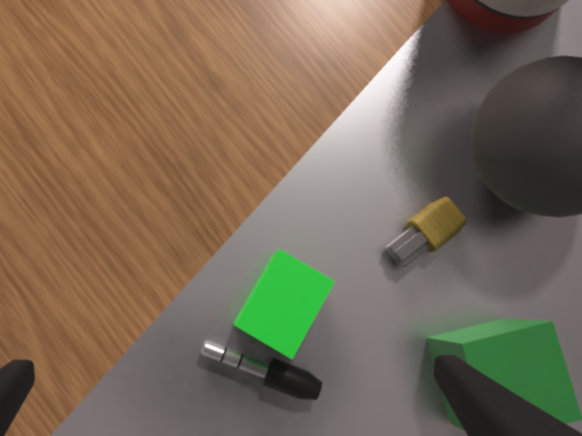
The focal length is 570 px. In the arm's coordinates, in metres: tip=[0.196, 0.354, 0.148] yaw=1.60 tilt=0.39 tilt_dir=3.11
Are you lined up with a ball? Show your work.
Ball: pixel (562, 136)
Going straight down, the gripper lands at: (228, 340)
Error right in the picture ≈ 0.121 m
Error up in the picture ≈ 0.075 m
Picture right, in the arm's axes = (cos(yaw), sin(yaw)) = (cos(1.60), sin(1.60)) = (-0.029, 1.000)
Picture up, in the arm's axes = (-sin(yaw), cos(yaw)) = (-1.000, -0.029)
Move = error right * picture right + error up * picture up = 0.121 * (-0.029, 1.000) + 0.075 * (-1.000, -0.029) = (-0.079, 0.119) m
Goal = tip + move = (0.196, 0.354) + (-0.079, 0.119) = (0.117, 0.473) m
Length of the move = sqrt((-0.079)^2 + 0.119^2) = 0.143 m
Lined up (within 0.02 m)? 0.143 >= 0.02, so no
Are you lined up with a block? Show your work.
Block: pixel (284, 303)
Going straight down, the gripper lands at: (228, 340)
Error right in the picture ≈ 0.021 m
Error up in the picture ≈ 0.015 m
Picture right, in the arm's axes = (cos(yaw), sin(yaw)) = (cos(1.60), sin(1.60)) = (-0.029, 1.000)
Picture up, in the arm's axes = (-sin(yaw), cos(yaw)) = (-1.000, -0.029)
Move = error right * picture right + error up * picture up = 0.021 * (-0.029, 1.000) + 0.015 * (-1.000, -0.029) = (-0.016, 0.021) m
Goal = tip + move = (0.196, 0.354) + (-0.016, 0.021) = (0.180, 0.375) m
Length of the move = sqrt((-0.016)^2 + 0.021^2) = 0.026 m
Lined up (within 0.02 m)? 0.026 >= 0.02, so no
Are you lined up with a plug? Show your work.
Plug: pixel (271, 372)
Going straight down, the gripper lands at: (228, 340)
Error right in the picture ≈ 0.018 m
Error up in the picture ≈ -0.013 m
Picture right, in the arm's axes = (cos(yaw), sin(yaw)) = (cos(1.60), sin(1.60)) = (-0.029, 1.000)
Picture up, in the arm's axes = (-sin(yaw), cos(yaw)) = (-1.000, -0.029)
Move = error right * picture right + error up * picture up = 0.018 * (-0.029, 1.000) + (-0.013) * (-1.000, -0.029) = (0.012, 0.018) m
Goal = tip + move = (0.196, 0.354) + (0.012, 0.018) = (0.208, 0.372) m
Length of the move = sqrt(0.012^2 + 0.018^2) = 0.022 m
Lined up (within 0.02 m)? 0.022 >= 0.02, so no
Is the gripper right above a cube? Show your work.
Cube: pixel (515, 363)
Going straight down, the gripper lands at: (228, 340)
Error right in the picture ≈ 0.109 m
Error up in the picture ≈ -0.007 m
Picture right, in the arm's axes = (cos(yaw), sin(yaw)) = (cos(1.60), sin(1.60)) = (-0.029, 1.000)
Picture up, in the arm's axes = (-sin(yaw), cos(yaw)) = (-1.000, -0.029)
Move = error right * picture right + error up * picture up = 0.109 * (-0.029, 1.000) + (-0.007) * (-1.000, -0.029) = (0.004, 0.109) m
Goal = tip + move = (0.196, 0.354) + (0.004, 0.109) = (0.200, 0.463) m
Length of the move = sqrt(0.004^2 + 0.109^2) = 0.109 m
Lined up (within 0.02 m)? 0.109 >= 0.02, so no
